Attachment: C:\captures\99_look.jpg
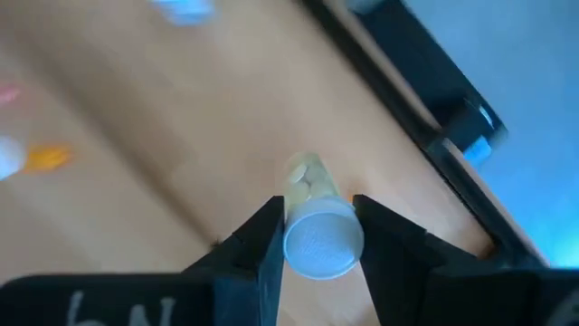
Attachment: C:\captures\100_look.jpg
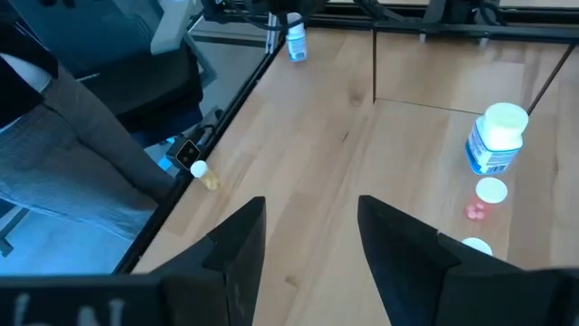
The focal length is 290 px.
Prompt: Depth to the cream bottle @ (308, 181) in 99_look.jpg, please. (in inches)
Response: Approximately 4.7 in

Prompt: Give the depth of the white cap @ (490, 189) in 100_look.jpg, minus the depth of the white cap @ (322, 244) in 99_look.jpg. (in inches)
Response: 8.1 in

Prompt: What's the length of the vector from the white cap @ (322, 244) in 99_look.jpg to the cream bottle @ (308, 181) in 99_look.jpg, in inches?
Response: Approximately 1.3 in

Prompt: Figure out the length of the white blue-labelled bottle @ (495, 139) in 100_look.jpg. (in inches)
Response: Approximately 3.6 in

